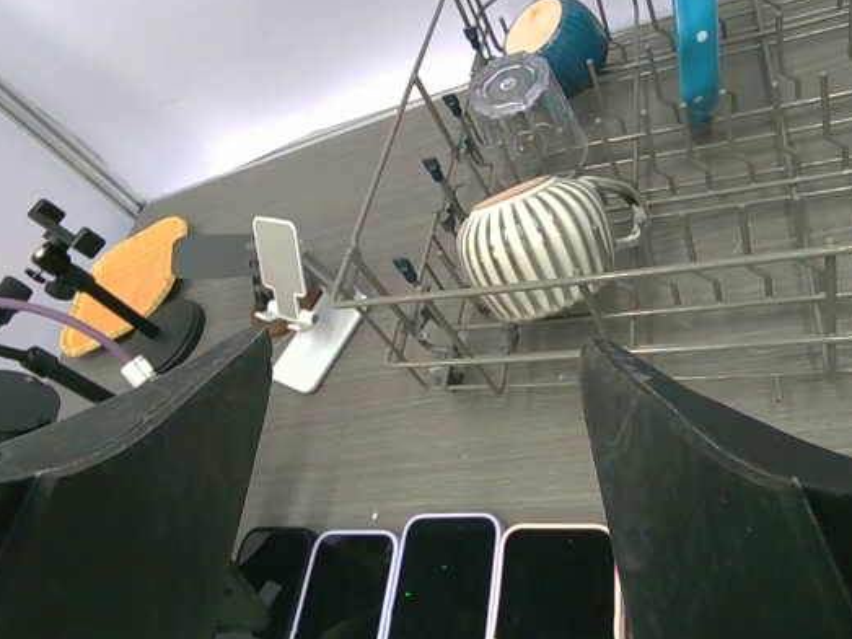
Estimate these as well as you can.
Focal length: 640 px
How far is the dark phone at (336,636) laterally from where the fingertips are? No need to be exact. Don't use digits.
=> Left by six centimetres
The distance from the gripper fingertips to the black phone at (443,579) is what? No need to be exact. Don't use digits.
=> Thirty-one centimetres
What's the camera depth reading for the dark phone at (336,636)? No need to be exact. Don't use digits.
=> Forty-two centimetres
